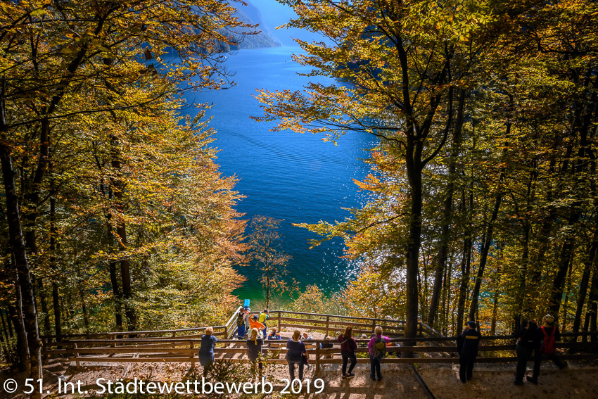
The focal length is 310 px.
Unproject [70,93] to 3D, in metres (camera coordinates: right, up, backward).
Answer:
(-6.03, 2.80, -8.27)

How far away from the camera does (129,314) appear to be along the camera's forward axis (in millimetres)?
14016

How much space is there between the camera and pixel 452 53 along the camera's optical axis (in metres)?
9.34

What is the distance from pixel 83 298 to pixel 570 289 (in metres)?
19.6

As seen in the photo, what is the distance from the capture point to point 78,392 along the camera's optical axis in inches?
304

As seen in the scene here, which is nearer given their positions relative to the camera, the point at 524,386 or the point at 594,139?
the point at 524,386

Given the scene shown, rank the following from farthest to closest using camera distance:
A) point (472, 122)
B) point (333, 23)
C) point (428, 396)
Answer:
point (472, 122)
point (333, 23)
point (428, 396)

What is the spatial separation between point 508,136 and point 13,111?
17.1 metres

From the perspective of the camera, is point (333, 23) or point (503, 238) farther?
point (503, 238)

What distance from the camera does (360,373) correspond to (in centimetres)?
851

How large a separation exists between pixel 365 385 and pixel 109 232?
10764 mm

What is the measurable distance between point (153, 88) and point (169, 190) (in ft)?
15.6

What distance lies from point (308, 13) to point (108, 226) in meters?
10.7

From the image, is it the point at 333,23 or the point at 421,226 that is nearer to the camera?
the point at 333,23

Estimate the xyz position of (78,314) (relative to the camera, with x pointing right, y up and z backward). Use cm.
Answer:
(-1025, -536, -1456)

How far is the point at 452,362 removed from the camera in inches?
340

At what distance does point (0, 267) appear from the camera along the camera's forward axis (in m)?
9.31

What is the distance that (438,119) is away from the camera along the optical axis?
1379 cm

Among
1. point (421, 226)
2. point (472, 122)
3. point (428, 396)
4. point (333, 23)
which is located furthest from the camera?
point (472, 122)

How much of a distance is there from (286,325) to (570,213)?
14073 mm

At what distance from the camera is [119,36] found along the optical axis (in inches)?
325

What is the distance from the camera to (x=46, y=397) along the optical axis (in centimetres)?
784

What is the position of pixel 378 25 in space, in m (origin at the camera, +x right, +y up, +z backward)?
(2.09, 4.59, -8.28)
